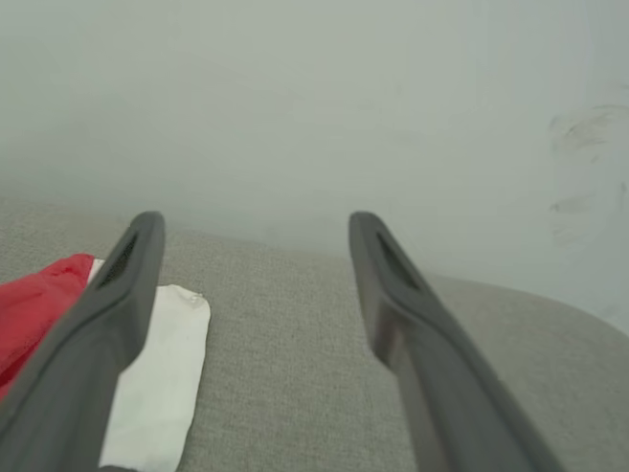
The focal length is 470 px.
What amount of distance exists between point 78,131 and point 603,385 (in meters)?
0.594

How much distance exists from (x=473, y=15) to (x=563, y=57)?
0.108 meters

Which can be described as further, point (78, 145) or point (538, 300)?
point (78, 145)

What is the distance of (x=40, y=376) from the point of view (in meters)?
0.065

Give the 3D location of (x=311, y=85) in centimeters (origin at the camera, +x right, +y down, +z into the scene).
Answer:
(-0.4, -17.4, 52.9)

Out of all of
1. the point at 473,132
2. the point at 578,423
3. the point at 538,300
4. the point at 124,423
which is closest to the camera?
the point at 124,423

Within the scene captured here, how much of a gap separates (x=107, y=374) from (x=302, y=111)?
1.641 ft

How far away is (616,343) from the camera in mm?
433

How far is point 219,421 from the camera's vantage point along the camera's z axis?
0.825ft

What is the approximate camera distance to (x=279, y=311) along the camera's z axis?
13.45 inches

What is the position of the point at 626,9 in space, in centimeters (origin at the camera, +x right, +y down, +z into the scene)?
(31.7, -23.2, 49.2)

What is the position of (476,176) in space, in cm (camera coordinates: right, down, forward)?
(19.1, -7.3, 58.5)

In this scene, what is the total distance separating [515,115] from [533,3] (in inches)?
4.64

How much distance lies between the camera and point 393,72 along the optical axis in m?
0.523

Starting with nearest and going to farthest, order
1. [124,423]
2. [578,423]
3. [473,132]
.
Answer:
1. [124,423]
2. [578,423]
3. [473,132]

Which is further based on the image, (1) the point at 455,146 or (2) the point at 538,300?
(1) the point at 455,146

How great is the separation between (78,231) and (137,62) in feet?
0.793

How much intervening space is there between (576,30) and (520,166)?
155mm

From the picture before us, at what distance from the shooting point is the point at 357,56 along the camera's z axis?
1.684ft

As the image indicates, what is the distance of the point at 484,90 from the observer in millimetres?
533

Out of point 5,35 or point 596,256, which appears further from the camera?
point 596,256

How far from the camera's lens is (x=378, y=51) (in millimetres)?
510

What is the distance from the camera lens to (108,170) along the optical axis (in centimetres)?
58.4
